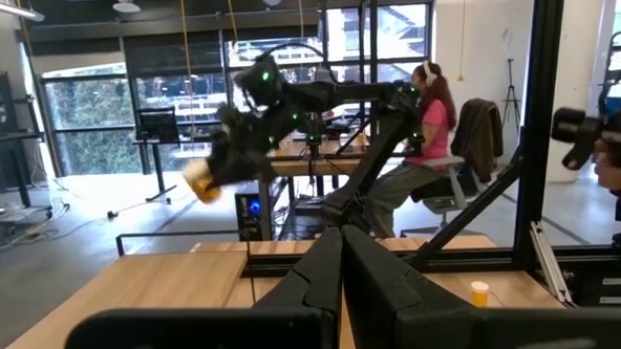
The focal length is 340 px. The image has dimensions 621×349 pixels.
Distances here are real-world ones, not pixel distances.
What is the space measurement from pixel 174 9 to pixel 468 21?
348.8cm

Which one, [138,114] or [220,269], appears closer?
[220,269]

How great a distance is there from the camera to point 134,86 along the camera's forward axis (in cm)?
425.1

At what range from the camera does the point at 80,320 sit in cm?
35.8

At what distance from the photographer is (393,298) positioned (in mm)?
62

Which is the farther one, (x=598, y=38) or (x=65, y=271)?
(x=598, y=38)

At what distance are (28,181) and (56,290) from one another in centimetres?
212.3

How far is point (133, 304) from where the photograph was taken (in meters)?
0.38

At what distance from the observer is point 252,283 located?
704 millimetres

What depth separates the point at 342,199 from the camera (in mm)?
703

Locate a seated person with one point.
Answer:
[430,128]

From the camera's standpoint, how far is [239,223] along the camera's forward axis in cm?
267.0

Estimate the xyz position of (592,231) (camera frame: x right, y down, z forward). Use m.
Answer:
(2.354, 0.474, 2.817)

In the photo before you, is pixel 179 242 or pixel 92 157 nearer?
pixel 179 242

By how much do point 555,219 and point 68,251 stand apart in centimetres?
432.6

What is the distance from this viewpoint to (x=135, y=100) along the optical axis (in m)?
4.28

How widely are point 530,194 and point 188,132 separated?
4113 mm

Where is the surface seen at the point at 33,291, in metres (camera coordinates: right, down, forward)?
(-1.871, 0.792, 2.229)
